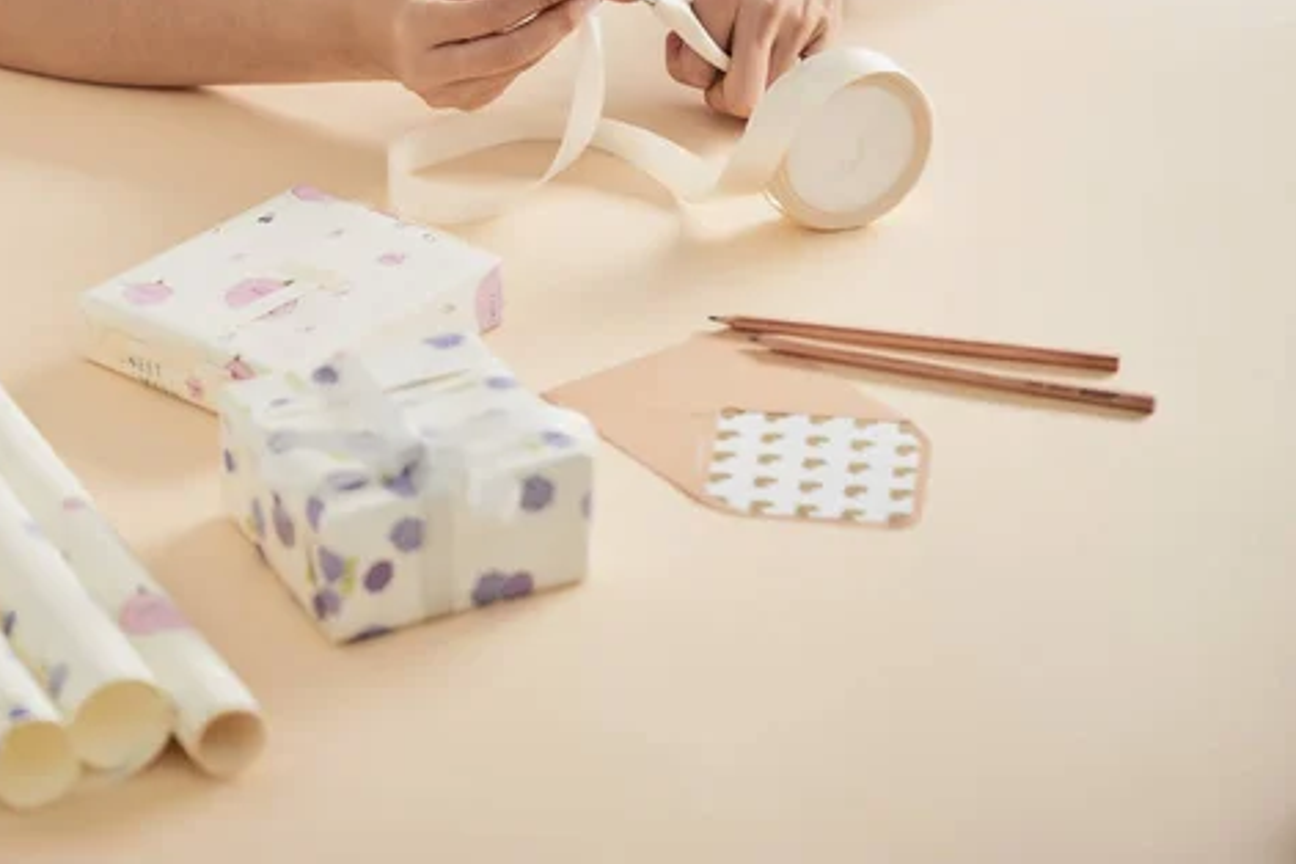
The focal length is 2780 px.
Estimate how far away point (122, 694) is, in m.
1.020
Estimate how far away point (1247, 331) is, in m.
1.257
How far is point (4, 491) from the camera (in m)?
1.095
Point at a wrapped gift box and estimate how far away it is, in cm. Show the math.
Position in the image: (284, 293)
Endpoints: (92, 326), (493, 260)
Size in pixels = √((493 - 92)² + (326 - 260)²) = 406 px
Physical size ≈ 18.0 cm
Depth = focal length · physical size / size in pixels = 2780 · 18.0 / 406 = 123.3 cm
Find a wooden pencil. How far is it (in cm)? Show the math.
Position in the image: (961, 375)
Endpoints: (758, 342), (1157, 405)
Size in pixels = √((1157 - 758)² + (405 - 342)²) = 404 px
Physical size ≈ 17.4 cm
Depth = focal length · physical size / size in pixels = 2780 · 17.4 / 404 = 119.7 cm
